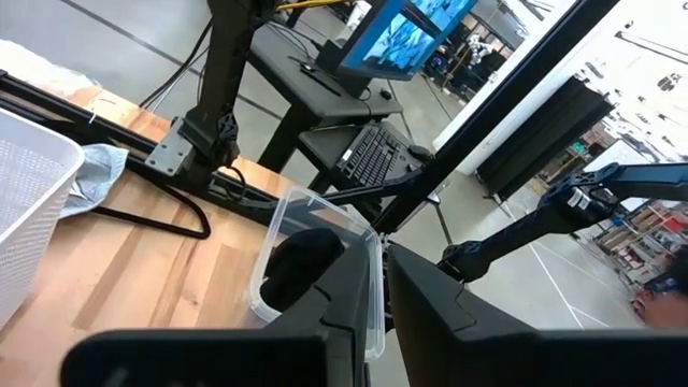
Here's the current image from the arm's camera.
distance gripper fingertips→the basket at (41,156) (cm)? around 34.1 cm
